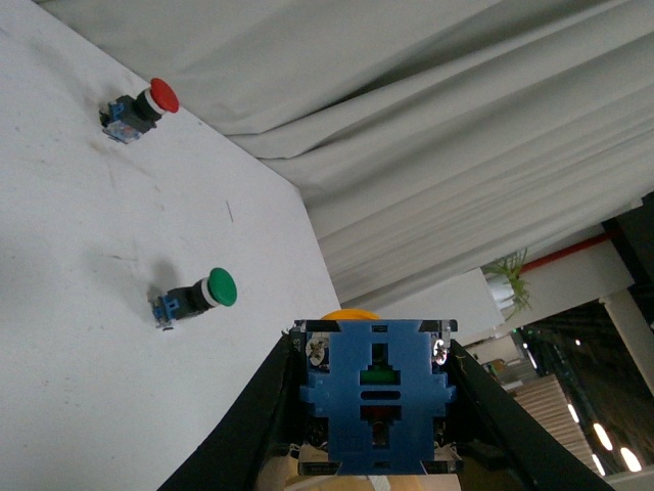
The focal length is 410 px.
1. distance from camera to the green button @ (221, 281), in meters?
about 0.376 m
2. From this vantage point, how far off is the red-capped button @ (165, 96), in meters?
about 0.418 m
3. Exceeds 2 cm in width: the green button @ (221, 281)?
yes
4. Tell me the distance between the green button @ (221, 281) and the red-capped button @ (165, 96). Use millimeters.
about 205 mm
